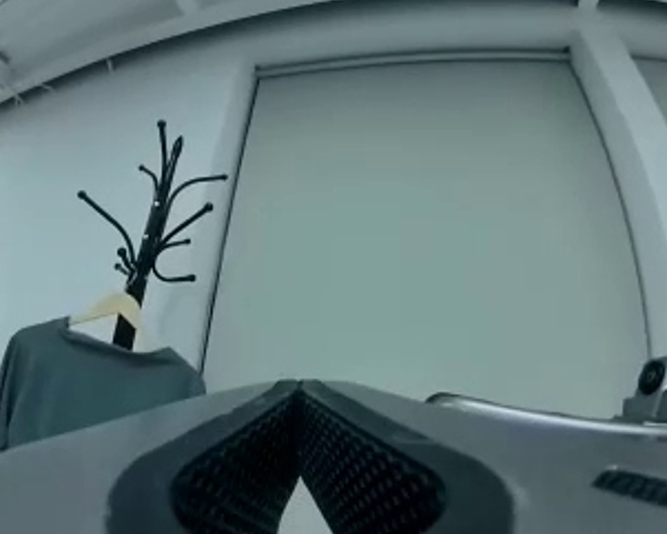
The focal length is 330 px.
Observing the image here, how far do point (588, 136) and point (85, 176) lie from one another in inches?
93.81

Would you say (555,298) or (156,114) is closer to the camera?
(555,298)

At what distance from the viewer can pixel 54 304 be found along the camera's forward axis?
48.00 inches

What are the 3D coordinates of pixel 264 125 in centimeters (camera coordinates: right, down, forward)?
(-32.1, -67.2, 146.2)

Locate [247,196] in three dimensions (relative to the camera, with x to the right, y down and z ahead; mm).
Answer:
(-369, -301, 1369)

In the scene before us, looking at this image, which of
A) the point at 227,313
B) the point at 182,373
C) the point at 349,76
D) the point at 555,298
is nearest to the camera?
the point at 182,373

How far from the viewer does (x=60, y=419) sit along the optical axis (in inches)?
21.87

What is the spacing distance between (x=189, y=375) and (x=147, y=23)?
1.892 metres

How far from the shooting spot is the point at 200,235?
3.907 feet

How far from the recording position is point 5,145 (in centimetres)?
170.8

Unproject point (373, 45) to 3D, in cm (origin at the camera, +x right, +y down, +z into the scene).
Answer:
(21.4, -104.9, 138.4)

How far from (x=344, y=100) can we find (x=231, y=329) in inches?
43.96

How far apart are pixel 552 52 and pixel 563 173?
69.1cm

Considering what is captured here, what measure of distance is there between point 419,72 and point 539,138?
0.622m

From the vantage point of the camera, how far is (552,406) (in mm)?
981

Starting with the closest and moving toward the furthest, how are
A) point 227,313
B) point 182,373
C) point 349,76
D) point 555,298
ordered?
point 182,373 < point 555,298 < point 227,313 < point 349,76

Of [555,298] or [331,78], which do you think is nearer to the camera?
[555,298]

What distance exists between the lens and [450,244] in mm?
1183

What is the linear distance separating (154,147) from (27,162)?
1169 millimetres

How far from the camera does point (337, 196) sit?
130.2 centimetres

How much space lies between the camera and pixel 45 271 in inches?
50.65

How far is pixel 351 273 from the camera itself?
1.214 meters
